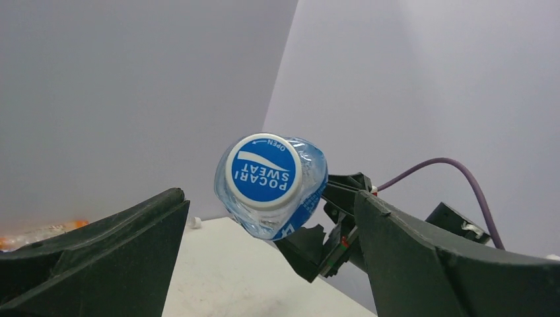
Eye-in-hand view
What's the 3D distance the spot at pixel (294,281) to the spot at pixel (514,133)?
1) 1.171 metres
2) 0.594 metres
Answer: 2) 0.594 metres
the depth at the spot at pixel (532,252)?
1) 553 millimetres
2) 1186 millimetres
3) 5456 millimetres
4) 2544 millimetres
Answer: 1) 553 millimetres
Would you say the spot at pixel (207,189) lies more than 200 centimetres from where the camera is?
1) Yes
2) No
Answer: 2) No
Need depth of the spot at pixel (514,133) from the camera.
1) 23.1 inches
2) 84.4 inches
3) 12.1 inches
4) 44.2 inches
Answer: 1) 23.1 inches
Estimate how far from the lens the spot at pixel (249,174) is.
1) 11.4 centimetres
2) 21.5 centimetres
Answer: 1) 11.4 centimetres
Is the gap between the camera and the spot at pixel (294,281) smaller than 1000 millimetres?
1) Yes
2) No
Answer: 1) Yes
